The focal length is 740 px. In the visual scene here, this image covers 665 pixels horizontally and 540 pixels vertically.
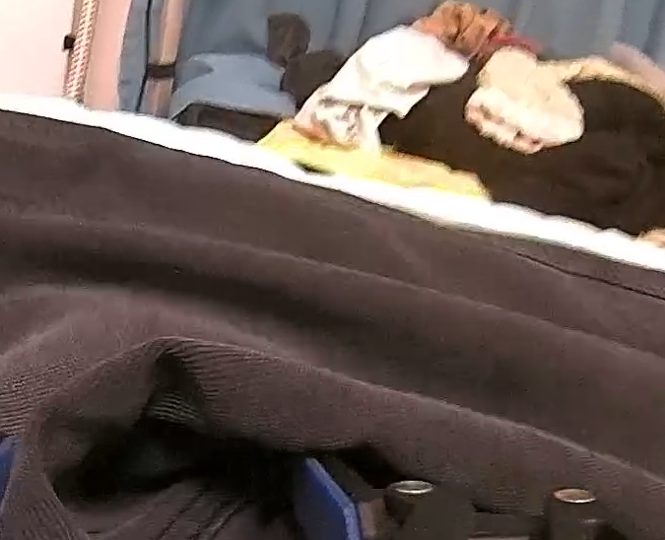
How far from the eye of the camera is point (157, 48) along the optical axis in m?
1.032

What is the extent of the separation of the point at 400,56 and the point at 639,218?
42.3 centimetres

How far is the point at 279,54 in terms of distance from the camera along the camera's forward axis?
1322mm

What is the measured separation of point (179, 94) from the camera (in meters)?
1.147

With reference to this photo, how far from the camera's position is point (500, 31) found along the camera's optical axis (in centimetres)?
131.0

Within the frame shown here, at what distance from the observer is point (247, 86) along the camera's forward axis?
1.166 metres

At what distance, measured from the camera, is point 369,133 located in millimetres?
1003

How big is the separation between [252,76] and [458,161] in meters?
0.413

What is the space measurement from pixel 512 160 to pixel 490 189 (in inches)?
2.02

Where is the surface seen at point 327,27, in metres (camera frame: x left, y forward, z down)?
(-0.004, 1.348, -0.456)

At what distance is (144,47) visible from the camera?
1.058 metres

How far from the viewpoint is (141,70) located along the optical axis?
1.086 metres

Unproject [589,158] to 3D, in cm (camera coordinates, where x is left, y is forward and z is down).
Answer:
(-34.7, 93.1, -14.4)

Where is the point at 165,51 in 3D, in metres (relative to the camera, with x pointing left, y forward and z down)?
(0.237, 1.034, -0.323)

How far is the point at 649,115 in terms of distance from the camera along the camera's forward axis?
3.459ft
